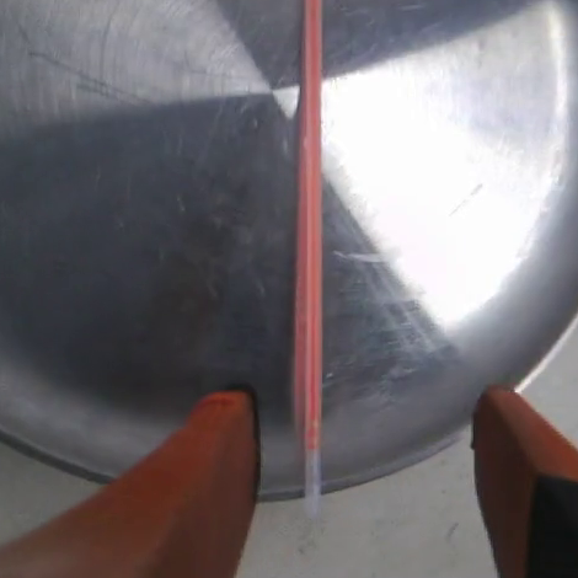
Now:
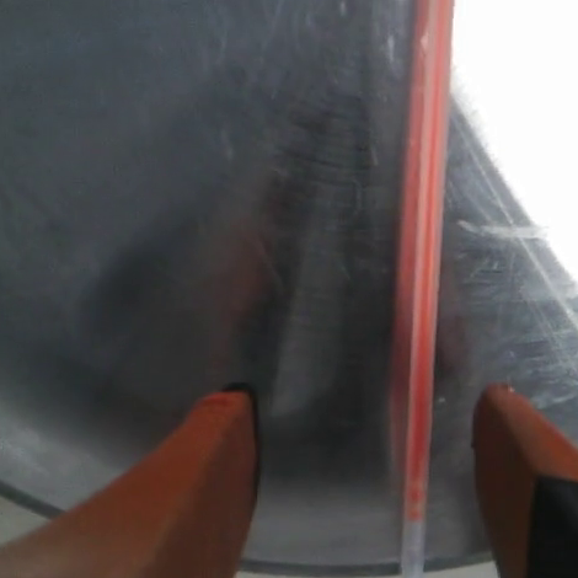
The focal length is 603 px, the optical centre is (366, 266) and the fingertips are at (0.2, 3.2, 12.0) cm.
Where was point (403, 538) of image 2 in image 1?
[306, 463]
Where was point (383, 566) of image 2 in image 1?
[293, 491]
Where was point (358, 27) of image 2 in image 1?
[265, 134]
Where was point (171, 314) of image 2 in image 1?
[139, 316]
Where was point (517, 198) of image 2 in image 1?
[370, 236]
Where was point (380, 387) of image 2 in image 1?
[287, 366]
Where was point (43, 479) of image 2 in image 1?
[43, 434]
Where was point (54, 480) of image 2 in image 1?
[54, 434]
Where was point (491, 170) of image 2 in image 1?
[352, 219]
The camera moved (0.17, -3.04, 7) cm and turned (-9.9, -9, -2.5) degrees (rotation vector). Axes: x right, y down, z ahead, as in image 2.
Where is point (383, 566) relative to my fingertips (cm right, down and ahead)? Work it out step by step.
Same point in image 1: (293, 491)
Lens distortion: small
Corrected for the turn = (293, 491) rotated by (9.9, 9, 2.5) degrees = (382, 376)
Parallax in y = 376 - 566 = -190 px
Pixels from centre = 376 - 266 = 110 px
Depth = (focal length * move down - pixels from centre * move ahead) / parallax = (603 * (-3.04) - 110 * 7) / (-190) = (-1833.12 - 770) / (-190) = -2603.12 / (-190) = 13.7 cm
Right of the camera = (x - centre x) * depth / focal length = (383 - 366) * 13.7 / 603 = 0.4 cm
Down from the camera = (y - centre y) * depth / focal length = (566 - 266) * 13.7 / 603 = 6.8 cm
From the fingertips = (right, down, depth) - fingertips = (0.4, 6.8, 13.7) - (0.2, 3.2, 12.0) = (0.2, 3.6, 1.7) cm
If I closed now, would that point be between the fingertips? no
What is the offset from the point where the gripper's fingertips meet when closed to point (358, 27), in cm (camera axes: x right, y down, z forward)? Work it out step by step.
Same point in image 1: (265, 134)
Lens distortion: small
Corrected for the turn = (265, 134) rotated by (9.9, 9, 2.5) degrees = (366, 19)
Parallax in x = 366 - 358 = 8 px, too small to triangulate
Estimated depth: about 12.1 cm
Right of the camera = (x - centre x) * depth / focal length = (358 - 366) * 12.1 / 603 = -0.2 cm
Down from the camera = (y - centre y) * depth / focal length = (27 - 266) * 12.1 / 603 = -4.8 cm
From the fingertips = (right, down, depth) - fingertips = (-0.2, -4.8, 12.1) - (0.2, 3.2, 12.0) = (-0.4, -8.0, 0.1) cm
If I closed now, would that point be between the fingertips? no
